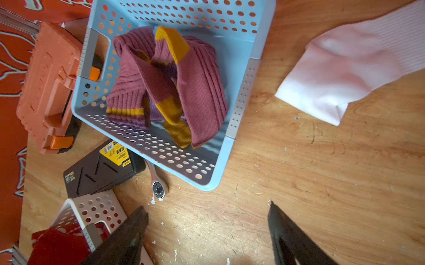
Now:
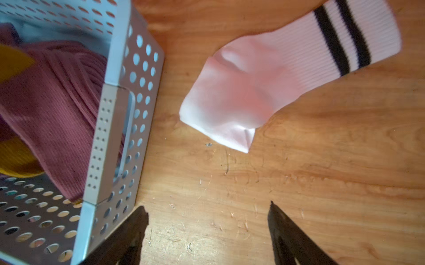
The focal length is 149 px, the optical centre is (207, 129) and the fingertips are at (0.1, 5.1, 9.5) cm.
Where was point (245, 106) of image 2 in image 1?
[345, 83]
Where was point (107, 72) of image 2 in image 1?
[253, 50]
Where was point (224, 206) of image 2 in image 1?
[307, 171]
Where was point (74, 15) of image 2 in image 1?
[206, 16]
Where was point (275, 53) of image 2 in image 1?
[377, 38]
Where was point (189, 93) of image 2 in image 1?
[290, 73]
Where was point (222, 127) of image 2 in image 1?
[318, 101]
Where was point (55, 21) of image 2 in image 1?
[184, 23]
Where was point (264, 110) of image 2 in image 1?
[362, 88]
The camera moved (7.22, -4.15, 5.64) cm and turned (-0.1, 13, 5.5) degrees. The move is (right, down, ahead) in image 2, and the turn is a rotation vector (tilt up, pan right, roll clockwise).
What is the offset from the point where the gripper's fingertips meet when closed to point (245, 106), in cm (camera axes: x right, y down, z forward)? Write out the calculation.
In image 1: (345, 83)
Lens distortion: small
Without the rotation = (345, 83) rotated by (0.1, -13, -5.5) degrees = (288, 80)
Shift in x = 288 - 245 = 43 px
Pixels from centre = 288 - 207 = 81 px
Depth = (focal length · move right - pixels from centre · move ahead) / shift = (149 · 7.22 - 81 · 5.64) / 43 = (1075.78 - 456.84) / 43 = 618.94 / 43 = 14.4 cm
Right of the camera ≈ 3.7 cm
Down from the camera ≈ -2.0 cm
Offset = (right, down, depth) - fingertips = (3.7, -2.0, 14.4) - (0.1, 5.1, 9.5) = (3.6, -7.1, 4.9) cm
If I closed now, would that point be between the fingertips? no
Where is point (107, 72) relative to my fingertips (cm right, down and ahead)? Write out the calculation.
In image 1: (253, 50)
Lens distortion: small
Without the rotation = (253, 50) rotated by (0.1, -13, -5.5) degrees = (211, 50)
Shift in x = 211 - 107 = 104 px
Pixels from centre = 211 - 207 = 4 px
Depth = (focal length · move right - pixels from centre · move ahead) / shift = (149 · 7.22 - 4 · 5.64) / 104 = (1075.78 - 22.56) / 104 = 1053.22 / 104 = 10.1 cm
Right of the camera ≈ -6.8 cm
Down from the camera ≈ -3.6 cm
Offset = (right, down, depth) - fingertips = (-6.8, -3.6, 10.1) - (0.1, 5.1, 9.5) = (-6.9, -8.7, 0.6) cm
If I closed now, would that point be between the fingertips? no
